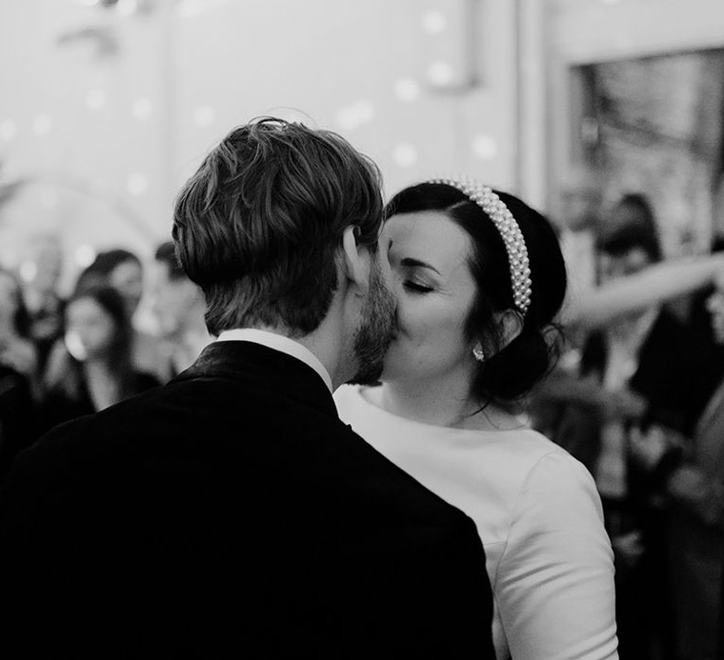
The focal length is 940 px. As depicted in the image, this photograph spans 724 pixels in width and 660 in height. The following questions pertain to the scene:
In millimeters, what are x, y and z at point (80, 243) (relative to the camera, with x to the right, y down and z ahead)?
(-1262, -389, 4236)

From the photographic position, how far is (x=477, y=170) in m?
2.96

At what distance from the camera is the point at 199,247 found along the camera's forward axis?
113 cm

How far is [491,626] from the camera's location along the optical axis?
1.03m

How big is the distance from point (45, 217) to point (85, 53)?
753 mm

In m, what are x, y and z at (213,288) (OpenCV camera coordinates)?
(-0.18, -0.05, 1.16)

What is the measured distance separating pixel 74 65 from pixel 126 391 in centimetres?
151

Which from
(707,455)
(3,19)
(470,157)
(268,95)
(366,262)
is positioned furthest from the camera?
(3,19)

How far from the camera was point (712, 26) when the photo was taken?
250 centimetres

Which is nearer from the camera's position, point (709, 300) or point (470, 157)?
point (709, 300)

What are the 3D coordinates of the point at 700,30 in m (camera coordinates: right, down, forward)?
(0.90, -0.80, 2.51)

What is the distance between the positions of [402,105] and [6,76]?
2.33 meters

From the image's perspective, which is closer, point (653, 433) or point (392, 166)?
point (653, 433)

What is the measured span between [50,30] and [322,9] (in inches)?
62.7

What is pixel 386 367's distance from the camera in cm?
155

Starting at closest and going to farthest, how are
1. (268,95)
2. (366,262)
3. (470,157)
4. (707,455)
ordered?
1. (366,262)
2. (707,455)
3. (470,157)
4. (268,95)

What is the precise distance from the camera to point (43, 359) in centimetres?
407

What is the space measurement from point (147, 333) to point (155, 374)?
174 millimetres

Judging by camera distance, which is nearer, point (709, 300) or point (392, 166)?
point (709, 300)

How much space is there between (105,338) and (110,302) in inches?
6.0

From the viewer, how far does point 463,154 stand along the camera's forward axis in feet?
9.85

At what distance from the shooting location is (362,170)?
3.82 feet

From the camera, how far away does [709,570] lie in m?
2.48
